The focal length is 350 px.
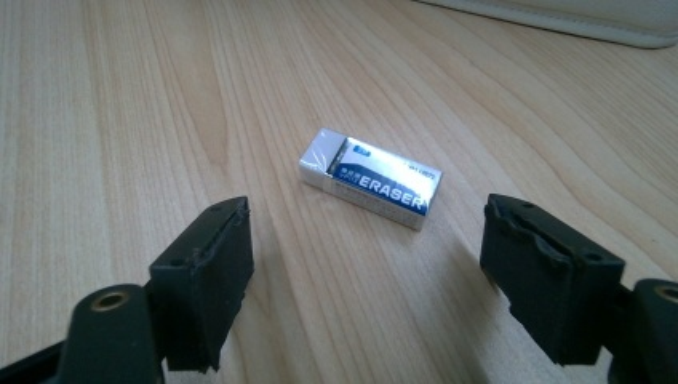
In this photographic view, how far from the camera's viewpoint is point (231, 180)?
119 millimetres

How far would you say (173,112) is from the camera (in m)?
0.133

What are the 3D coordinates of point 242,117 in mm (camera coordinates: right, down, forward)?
(-37, -28, 133)

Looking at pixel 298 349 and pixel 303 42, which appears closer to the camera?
pixel 298 349

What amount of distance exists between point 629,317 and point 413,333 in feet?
0.166

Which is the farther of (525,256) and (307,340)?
(307,340)

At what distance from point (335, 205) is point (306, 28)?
93 mm

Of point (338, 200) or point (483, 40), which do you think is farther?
point (483, 40)

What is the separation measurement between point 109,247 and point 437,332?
101 millimetres

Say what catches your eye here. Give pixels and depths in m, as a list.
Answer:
- eraser (371,176): 0.107 m

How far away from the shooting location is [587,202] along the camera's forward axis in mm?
118

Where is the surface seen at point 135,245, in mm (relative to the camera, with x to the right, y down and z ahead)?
(-63, 17, 107)

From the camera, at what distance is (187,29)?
0.159m

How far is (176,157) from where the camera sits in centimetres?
12.3

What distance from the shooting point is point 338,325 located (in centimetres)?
9.7

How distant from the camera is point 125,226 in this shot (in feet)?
0.360

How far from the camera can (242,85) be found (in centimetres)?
14.1

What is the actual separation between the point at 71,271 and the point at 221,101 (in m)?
0.076
